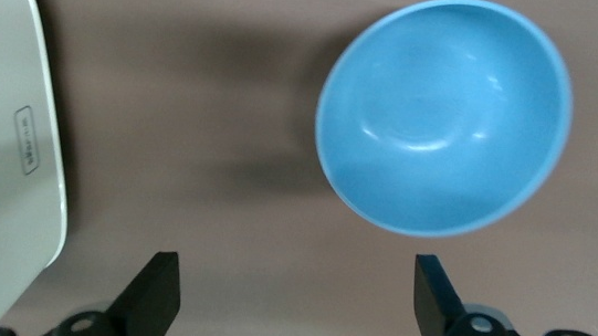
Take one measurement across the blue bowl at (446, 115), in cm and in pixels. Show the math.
Real size ≈ 13.6 cm
Opposite edges: (316, 118), (570, 118)
Size in the image = 570 - 316 = 254 px
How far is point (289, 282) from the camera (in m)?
0.32
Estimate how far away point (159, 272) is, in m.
0.14
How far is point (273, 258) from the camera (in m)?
0.31
